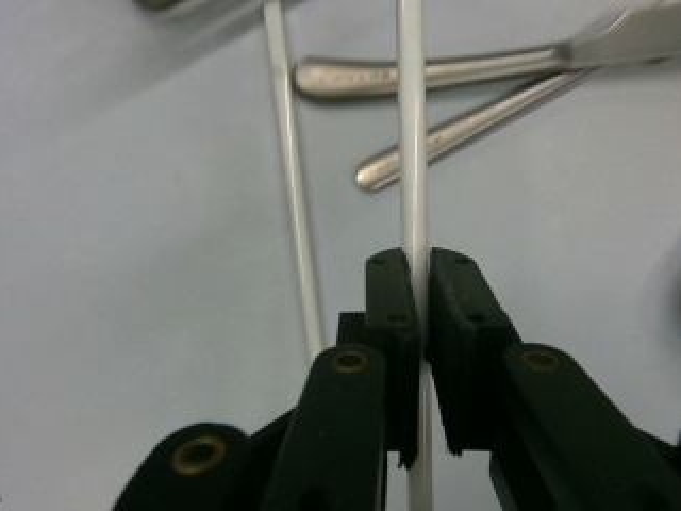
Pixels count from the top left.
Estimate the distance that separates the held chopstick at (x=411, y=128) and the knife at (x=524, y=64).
12.7 cm
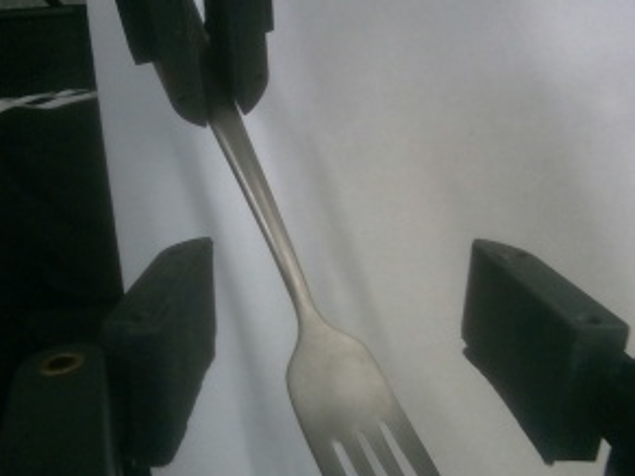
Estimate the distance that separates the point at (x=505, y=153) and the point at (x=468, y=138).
1.6 cm
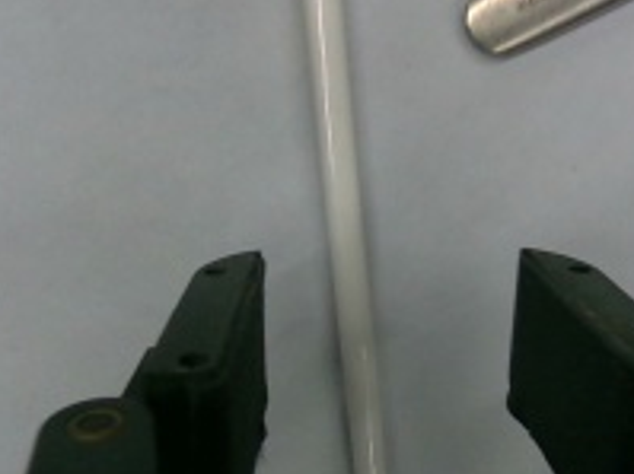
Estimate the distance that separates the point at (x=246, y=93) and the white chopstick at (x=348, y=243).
3.3 cm
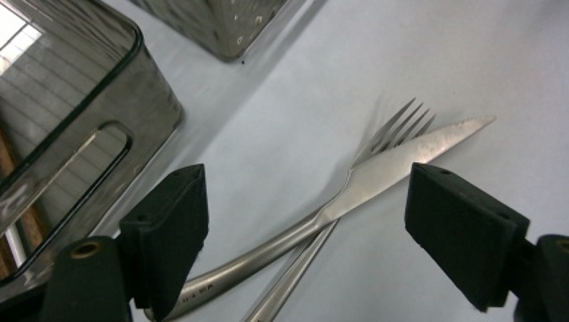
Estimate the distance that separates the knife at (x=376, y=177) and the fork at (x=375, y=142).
2.9 cm
